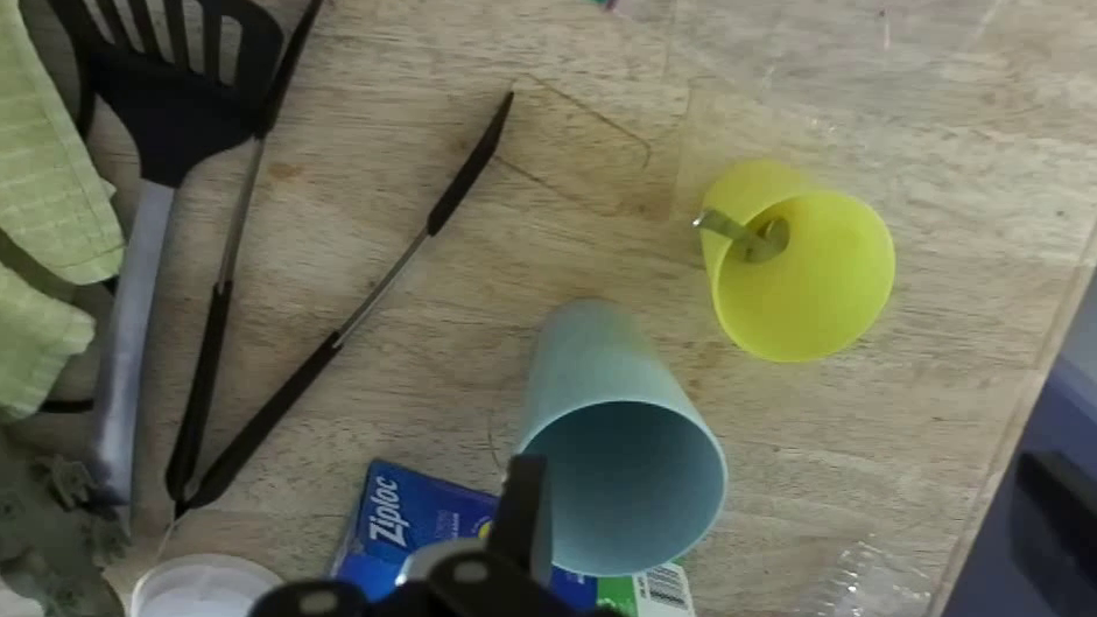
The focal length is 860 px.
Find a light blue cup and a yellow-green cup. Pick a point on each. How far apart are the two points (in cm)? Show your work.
Light blue cup: at (620, 435), depth ≈ 41.7 cm
Yellow-green cup: at (796, 301), depth ≈ 38.3 cm
Difference across the image ≈ 10.0 cm
Depth difference = 41.7 - 38.3 = 3.4 cm
Total distance = √(difference across the image² + depth difference²) = √(10.0² + 3.4²) = 10.6 cm
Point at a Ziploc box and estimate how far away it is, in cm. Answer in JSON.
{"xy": [419, 511], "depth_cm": 45.0}
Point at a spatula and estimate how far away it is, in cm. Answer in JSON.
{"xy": [185, 100], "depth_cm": 36.0}
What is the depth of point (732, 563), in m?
0.55
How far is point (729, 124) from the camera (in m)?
0.40
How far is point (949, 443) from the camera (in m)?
0.51
